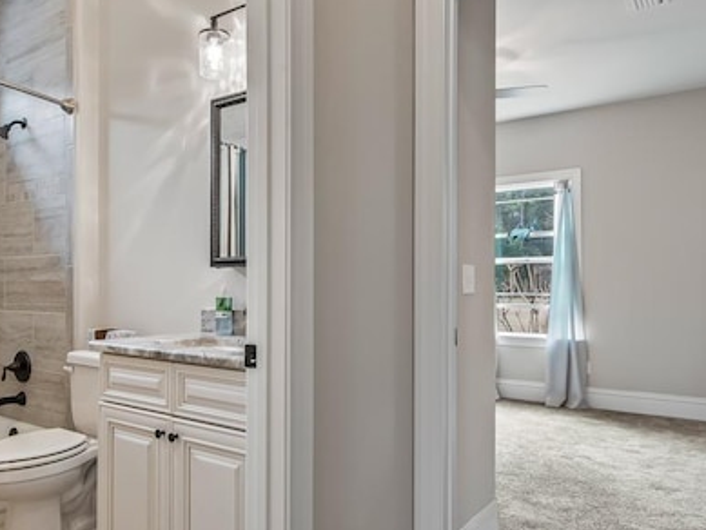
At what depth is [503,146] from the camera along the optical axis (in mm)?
5746

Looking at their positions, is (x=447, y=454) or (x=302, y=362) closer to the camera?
(x=302, y=362)

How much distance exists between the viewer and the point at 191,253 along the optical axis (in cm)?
247

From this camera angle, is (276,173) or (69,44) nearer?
(276,173)

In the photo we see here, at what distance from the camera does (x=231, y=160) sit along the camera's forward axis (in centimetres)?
234

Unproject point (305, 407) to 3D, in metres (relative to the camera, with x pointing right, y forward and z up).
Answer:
(-0.12, 1.35, -0.35)

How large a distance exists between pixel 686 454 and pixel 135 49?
162 inches

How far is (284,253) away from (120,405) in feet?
3.24

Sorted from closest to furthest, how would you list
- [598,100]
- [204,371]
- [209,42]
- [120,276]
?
[204,371] < [209,42] < [120,276] < [598,100]

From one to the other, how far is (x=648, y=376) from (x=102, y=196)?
14.9ft

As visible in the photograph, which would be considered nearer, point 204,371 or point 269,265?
point 269,265

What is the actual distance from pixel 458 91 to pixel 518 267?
12.6 ft

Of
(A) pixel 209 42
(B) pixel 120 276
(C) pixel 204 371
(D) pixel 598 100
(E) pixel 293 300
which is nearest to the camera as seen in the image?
(E) pixel 293 300

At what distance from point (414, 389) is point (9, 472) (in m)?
1.54

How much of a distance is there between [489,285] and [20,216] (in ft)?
8.48

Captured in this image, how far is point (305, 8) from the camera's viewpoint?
138 cm

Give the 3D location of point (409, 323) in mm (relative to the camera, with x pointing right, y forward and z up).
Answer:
(175, 1829, -192)

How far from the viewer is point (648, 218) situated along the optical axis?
498 cm

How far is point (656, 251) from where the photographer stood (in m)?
4.94

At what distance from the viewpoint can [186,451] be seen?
1681 millimetres

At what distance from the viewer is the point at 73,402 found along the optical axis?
250 cm

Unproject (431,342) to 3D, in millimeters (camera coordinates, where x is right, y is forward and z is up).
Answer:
(240, 1797, -246)

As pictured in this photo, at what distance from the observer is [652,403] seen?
194 inches
